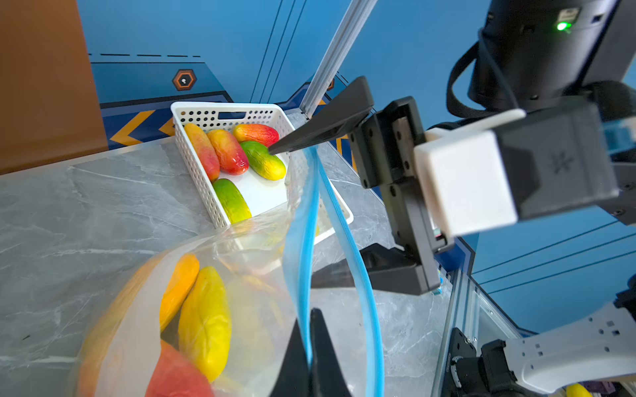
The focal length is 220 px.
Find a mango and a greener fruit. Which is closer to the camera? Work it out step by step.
Mango: pixel (233, 159), depth ~ 46.2 cm
Greener fruit: pixel (230, 197), depth ~ 40.5 cm
Depths: 40.5 < 46.2
Answer: greener fruit
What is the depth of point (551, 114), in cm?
7.0
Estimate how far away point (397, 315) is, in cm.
50.2
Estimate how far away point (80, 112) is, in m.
0.34
